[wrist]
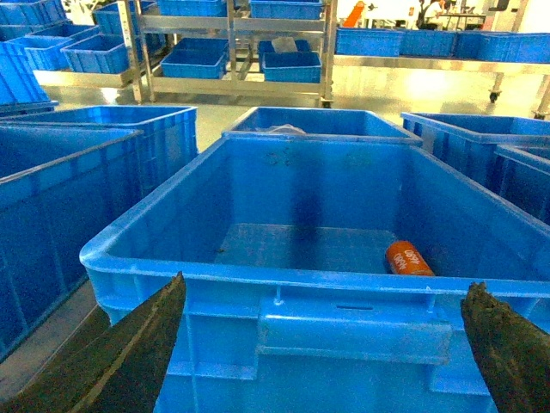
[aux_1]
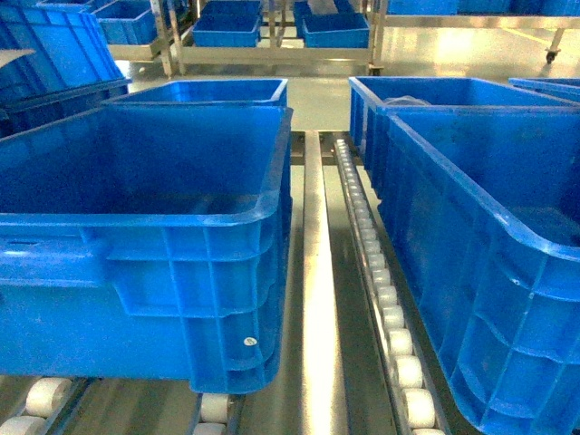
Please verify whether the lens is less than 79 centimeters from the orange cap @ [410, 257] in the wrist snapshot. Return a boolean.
true
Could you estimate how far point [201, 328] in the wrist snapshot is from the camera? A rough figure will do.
20 centimeters
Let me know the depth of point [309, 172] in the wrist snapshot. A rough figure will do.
59 centimeters
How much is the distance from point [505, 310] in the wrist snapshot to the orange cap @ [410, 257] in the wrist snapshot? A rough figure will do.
39 centimeters
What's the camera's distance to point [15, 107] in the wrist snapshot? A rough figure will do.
89 centimeters
